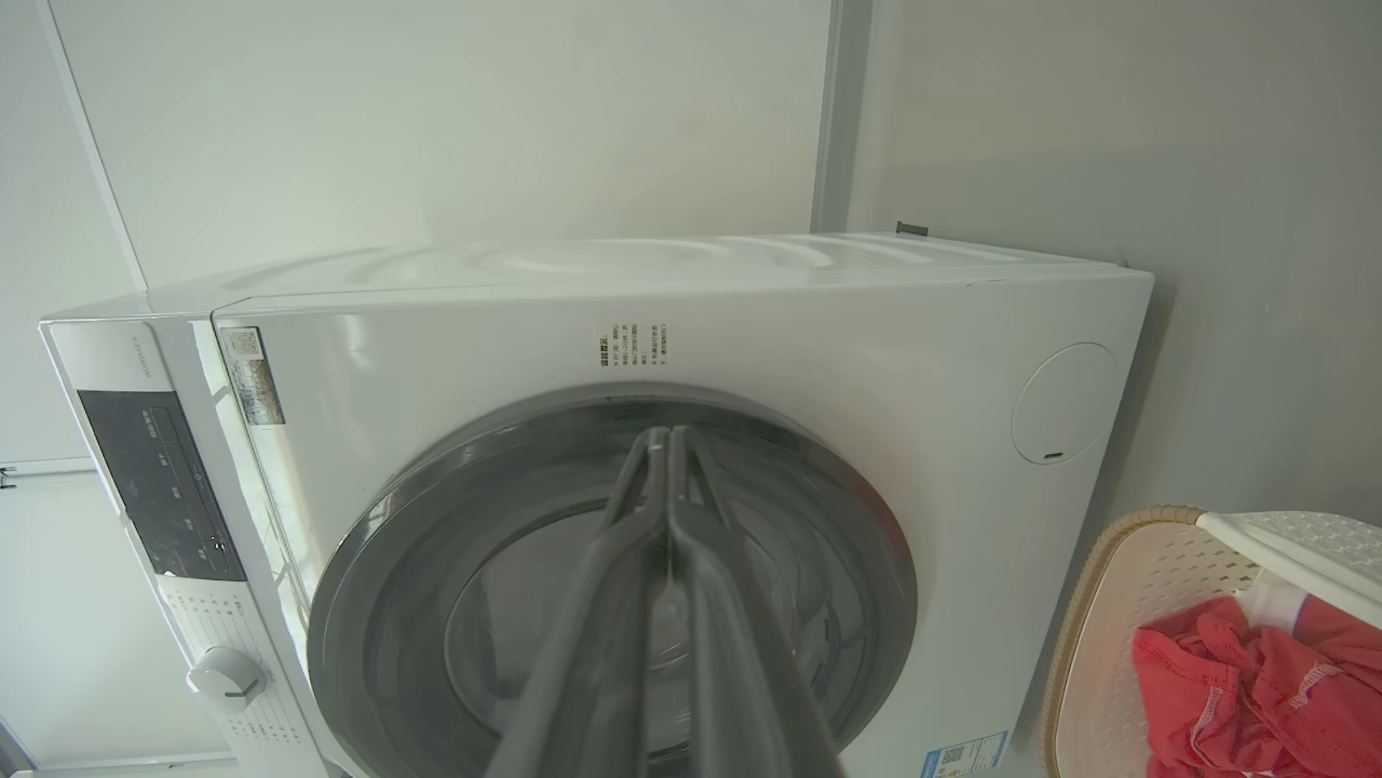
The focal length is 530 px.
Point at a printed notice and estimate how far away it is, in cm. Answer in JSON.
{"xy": [631, 344], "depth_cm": 38.2}
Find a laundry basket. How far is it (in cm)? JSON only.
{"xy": [1178, 554], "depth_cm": 37.2}
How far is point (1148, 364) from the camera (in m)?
0.47
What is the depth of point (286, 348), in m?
0.35
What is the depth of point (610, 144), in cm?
87.5
